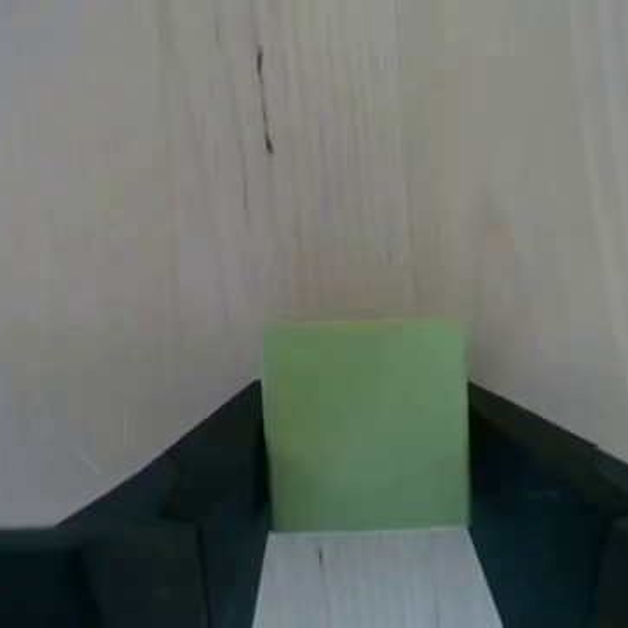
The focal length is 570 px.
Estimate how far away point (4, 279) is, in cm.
10.8
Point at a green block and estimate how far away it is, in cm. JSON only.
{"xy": [363, 377], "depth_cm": 7.9}
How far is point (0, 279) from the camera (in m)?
0.11
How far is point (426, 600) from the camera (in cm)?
10.4
